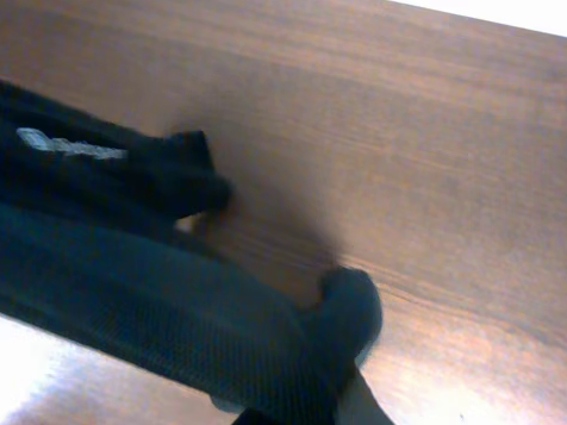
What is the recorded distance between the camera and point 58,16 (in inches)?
24.38

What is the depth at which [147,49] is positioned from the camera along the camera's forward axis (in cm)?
58.4

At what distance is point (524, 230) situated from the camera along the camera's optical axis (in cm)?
45.1

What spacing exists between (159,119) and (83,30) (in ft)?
0.674

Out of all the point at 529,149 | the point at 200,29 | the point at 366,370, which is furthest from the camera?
the point at 200,29

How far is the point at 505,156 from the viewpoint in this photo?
479 millimetres

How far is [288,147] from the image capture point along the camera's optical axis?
517 mm

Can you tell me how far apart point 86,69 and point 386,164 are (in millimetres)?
457

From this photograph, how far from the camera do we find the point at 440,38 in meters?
0.536

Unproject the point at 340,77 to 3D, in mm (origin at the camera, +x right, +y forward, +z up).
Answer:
(80, 536, 189)

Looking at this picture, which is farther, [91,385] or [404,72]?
[404,72]

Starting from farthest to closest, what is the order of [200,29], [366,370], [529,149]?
[200,29] > [529,149] > [366,370]

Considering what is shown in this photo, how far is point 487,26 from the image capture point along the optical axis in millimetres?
533

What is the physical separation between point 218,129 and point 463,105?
335 mm

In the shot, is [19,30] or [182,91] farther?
[19,30]

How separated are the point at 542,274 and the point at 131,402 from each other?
50.3 centimetres

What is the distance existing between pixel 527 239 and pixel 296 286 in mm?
287

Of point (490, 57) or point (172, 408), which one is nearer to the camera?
point (172, 408)

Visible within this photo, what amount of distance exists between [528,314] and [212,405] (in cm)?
37.7

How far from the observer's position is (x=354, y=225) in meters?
0.478

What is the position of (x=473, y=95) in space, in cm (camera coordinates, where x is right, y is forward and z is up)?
(26.0, 50.6, 15.9)

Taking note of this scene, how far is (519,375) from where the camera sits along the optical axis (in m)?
0.411

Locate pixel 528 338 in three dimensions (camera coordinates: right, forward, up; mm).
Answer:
(280, 420, -145)
